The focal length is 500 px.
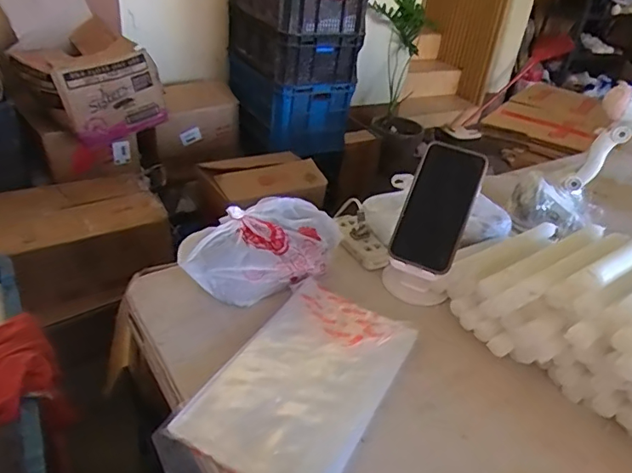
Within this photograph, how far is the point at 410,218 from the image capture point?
0.643 metres

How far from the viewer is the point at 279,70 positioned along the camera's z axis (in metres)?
2.026

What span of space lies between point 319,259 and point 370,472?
0.281m

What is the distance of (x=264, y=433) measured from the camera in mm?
466

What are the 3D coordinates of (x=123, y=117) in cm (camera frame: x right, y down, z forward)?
(-59.9, -37.2, 159.5)

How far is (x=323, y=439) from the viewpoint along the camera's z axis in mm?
468

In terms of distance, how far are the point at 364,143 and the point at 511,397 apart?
202.0 cm

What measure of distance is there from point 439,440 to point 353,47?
6.070 ft

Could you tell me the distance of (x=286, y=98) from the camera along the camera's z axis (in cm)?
202.0

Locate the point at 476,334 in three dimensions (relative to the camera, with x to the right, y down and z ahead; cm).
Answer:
(19.2, 11.7, 59.0)

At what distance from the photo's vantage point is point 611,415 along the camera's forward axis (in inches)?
19.76

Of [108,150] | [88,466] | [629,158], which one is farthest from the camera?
[108,150]

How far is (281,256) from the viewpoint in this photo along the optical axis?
2.033 ft

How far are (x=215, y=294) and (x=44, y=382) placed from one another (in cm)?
28.8

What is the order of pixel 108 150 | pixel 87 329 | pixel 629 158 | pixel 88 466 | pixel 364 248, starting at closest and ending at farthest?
1. pixel 364 248
2. pixel 629 158
3. pixel 88 466
4. pixel 87 329
5. pixel 108 150

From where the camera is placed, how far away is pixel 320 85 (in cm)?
206.3

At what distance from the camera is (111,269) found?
133.8cm

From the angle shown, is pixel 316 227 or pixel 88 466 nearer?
pixel 316 227

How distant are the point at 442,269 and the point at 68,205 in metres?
1.128

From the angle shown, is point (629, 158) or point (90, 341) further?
point (90, 341)

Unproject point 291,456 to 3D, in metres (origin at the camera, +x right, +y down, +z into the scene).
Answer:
(-0.022, 0.196, 0.448)

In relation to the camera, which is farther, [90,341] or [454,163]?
[90,341]

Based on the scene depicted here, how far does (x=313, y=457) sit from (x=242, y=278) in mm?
227
